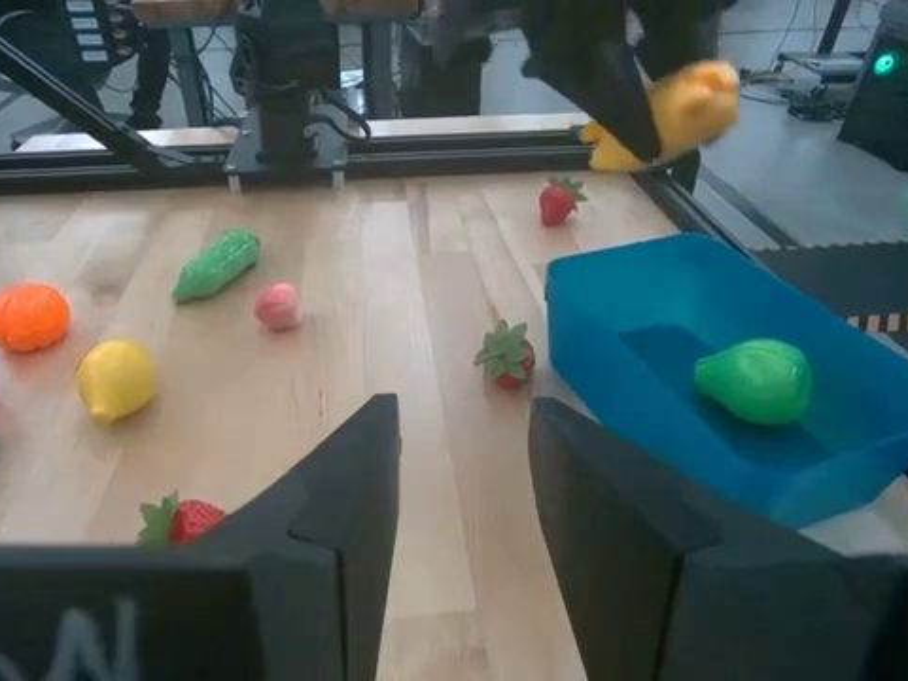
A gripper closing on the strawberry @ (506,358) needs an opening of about 3 cm.
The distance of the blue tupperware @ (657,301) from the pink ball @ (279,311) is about 26 cm.
